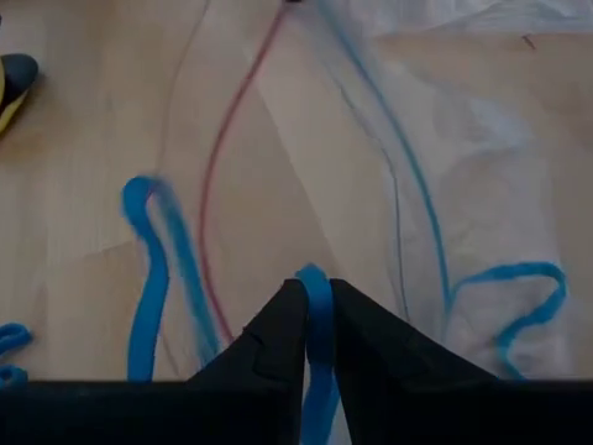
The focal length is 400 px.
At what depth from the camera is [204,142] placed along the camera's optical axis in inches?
8.46

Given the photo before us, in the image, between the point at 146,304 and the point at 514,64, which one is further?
the point at 514,64

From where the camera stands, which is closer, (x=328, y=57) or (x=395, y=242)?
(x=395, y=242)

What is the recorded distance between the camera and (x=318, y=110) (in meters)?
0.218

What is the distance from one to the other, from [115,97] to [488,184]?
0.709ft

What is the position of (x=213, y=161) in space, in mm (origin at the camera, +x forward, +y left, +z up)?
(208, 44, 32)

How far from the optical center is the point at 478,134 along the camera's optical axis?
0.652 ft

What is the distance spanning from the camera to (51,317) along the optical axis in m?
0.173

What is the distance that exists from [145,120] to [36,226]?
8.2cm

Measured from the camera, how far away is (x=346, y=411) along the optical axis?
90 millimetres

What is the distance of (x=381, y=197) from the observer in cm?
18.6

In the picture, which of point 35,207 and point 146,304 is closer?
point 146,304

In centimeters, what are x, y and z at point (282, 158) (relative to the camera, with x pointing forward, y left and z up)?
(20.4, 0.7, 3.2)

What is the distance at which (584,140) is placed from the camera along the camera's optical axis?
19.1 centimetres

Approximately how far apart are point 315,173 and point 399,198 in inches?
1.65

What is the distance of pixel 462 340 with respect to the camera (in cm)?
15.1

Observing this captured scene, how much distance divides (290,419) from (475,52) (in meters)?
0.232

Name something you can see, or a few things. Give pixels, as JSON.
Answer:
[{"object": "blue band", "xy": [315, 352]}]
